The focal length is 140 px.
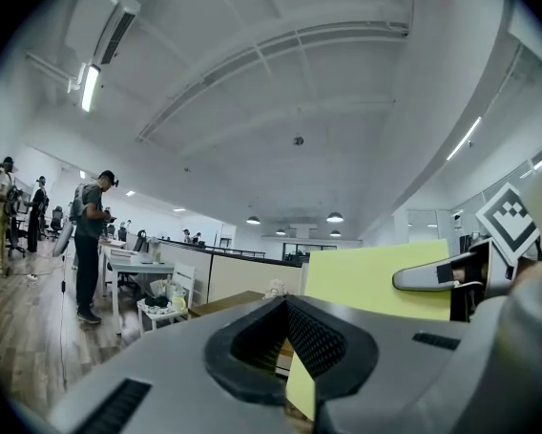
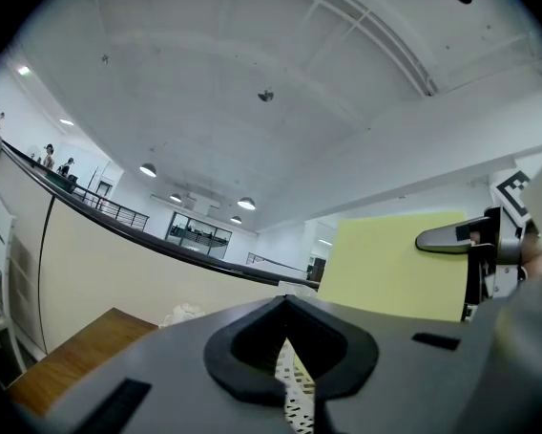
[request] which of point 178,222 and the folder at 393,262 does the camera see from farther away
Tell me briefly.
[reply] Point 178,222 is deeper.
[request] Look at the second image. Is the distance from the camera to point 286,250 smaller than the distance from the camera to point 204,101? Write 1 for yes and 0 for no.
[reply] 0
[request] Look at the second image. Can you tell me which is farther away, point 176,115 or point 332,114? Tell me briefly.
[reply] Point 176,115 sits farther back.
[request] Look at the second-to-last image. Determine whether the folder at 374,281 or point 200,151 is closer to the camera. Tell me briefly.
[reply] The folder at 374,281 sits closer.
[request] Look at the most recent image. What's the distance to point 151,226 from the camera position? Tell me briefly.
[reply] About 19.6 feet from the camera.
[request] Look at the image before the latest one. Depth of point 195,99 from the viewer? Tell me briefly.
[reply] It's roughly 7.0 feet from the lens.
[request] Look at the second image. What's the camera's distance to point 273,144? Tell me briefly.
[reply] Estimated at 10.5 feet.
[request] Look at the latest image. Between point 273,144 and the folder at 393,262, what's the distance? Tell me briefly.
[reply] 11.5 feet or so.
